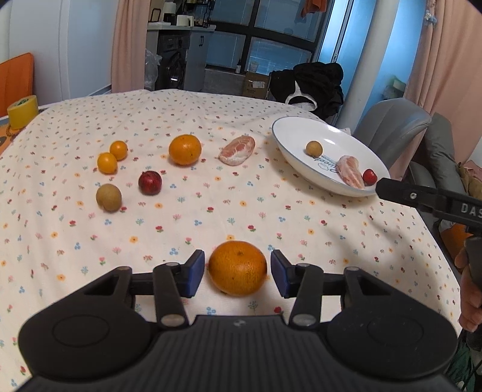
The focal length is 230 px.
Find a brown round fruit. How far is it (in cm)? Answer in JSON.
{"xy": [108, 197], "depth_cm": 18.7}
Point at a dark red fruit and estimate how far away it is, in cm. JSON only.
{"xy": [150, 182], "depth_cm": 21.7}
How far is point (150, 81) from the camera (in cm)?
128.4
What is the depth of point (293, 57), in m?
2.290
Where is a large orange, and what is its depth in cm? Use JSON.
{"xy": [238, 267], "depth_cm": 14.1}
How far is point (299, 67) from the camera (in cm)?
111.4
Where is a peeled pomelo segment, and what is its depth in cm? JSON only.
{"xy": [237, 150], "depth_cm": 28.7}
